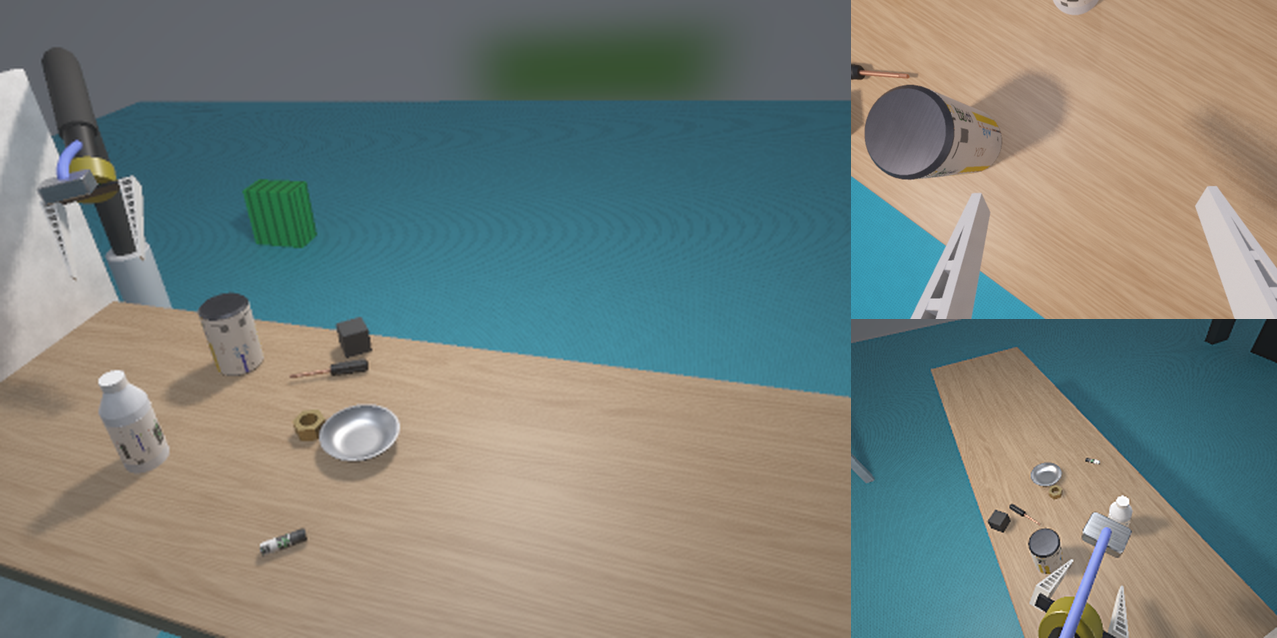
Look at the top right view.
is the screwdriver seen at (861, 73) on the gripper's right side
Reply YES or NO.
NO
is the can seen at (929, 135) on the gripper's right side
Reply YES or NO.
NO
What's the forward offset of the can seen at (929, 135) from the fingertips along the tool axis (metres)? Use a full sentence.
In the gripper's forward direction, the gap from the tips to the can seen at (929, 135) measures 0.085 m.
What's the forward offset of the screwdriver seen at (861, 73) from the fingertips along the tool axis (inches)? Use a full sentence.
The gripper's remaining advance to be level with the screwdriver seen at (861, 73) is 8.9 in.
